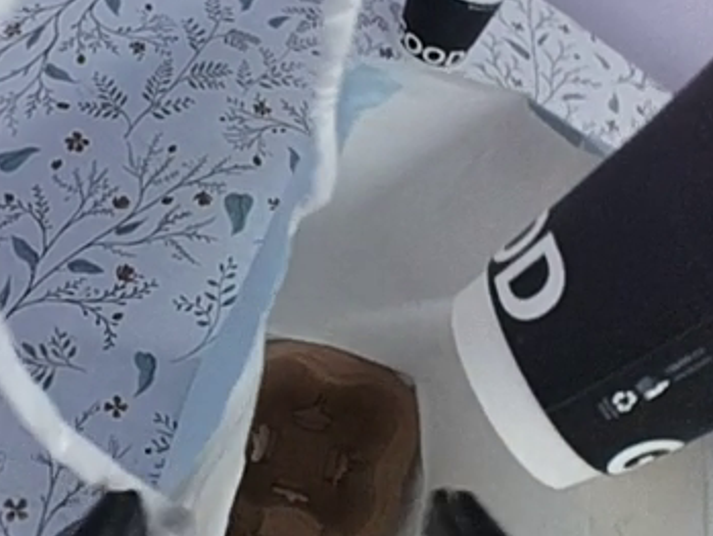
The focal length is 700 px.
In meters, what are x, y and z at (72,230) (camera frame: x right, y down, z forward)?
(-0.183, -0.022, 0.423)

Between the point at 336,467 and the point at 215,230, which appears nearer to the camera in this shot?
the point at 336,467

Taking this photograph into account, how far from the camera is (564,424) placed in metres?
0.148

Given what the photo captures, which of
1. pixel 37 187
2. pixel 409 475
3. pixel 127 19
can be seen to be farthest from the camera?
pixel 127 19

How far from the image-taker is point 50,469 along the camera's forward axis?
350 mm

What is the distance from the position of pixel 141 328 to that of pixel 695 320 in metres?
0.341

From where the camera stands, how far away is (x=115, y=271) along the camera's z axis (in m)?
0.419

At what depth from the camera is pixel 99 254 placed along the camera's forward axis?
42.0 centimetres

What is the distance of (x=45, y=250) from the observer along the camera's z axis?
410mm

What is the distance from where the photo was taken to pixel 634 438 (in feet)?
0.480

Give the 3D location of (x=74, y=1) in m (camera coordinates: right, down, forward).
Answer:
(-0.236, -0.221, 0.519)

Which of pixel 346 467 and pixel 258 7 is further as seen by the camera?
pixel 258 7

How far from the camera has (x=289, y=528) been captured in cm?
33.6

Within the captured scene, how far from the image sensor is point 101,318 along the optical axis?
402 mm

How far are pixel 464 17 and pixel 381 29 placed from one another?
0.103 meters

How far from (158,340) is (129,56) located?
240 mm

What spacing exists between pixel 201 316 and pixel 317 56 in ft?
0.842

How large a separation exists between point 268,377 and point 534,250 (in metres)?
0.241

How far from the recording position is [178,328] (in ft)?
1.357

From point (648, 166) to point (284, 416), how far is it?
291 millimetres

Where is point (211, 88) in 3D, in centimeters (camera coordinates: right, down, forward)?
(-11.1, -13.6, 51.2)

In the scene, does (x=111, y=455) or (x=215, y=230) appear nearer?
(x=111, y=455)

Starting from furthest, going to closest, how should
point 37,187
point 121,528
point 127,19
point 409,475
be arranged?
point 127,19, point 37,187, point 409,475, point 121,528
